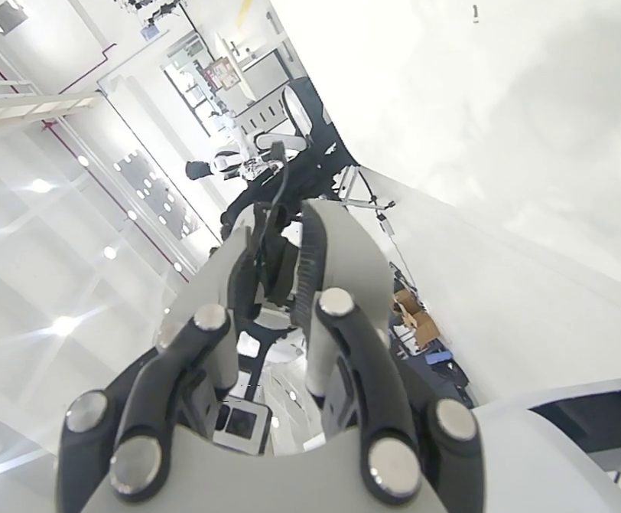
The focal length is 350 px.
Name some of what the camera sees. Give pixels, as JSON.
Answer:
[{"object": "tie", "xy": [282, 183]}]

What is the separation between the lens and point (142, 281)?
6.231 meters

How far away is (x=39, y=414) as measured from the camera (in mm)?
3890

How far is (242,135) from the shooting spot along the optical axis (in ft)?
9.173

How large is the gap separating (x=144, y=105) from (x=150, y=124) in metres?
0.366

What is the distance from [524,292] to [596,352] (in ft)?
1.243

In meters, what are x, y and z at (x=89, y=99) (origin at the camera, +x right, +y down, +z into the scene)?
(-4.289, -3.028, 5.817)

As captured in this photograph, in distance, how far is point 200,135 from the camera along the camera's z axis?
20.960ft

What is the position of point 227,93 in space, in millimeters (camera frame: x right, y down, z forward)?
(-742, -1443, 2807)

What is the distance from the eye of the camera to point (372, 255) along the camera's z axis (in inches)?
4.14

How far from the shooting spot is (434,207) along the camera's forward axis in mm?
2417

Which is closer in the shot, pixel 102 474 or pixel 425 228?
pixel 102 474

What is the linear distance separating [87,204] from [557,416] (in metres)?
7.039

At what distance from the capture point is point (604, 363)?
5.736 ft

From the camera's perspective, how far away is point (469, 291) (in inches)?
111.56

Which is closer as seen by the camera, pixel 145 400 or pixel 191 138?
pixel 145 400

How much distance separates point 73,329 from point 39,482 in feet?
5.714

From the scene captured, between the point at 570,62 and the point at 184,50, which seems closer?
the point at 570,62
